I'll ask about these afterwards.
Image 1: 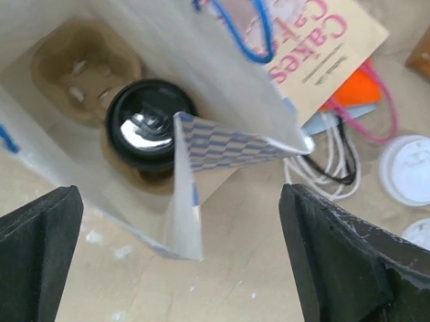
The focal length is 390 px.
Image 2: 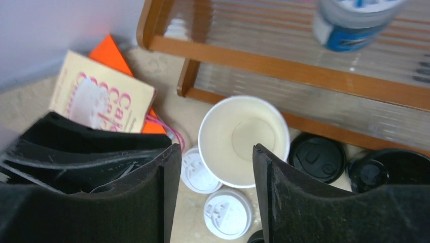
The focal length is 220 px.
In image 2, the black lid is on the right.
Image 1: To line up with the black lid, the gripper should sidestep left.
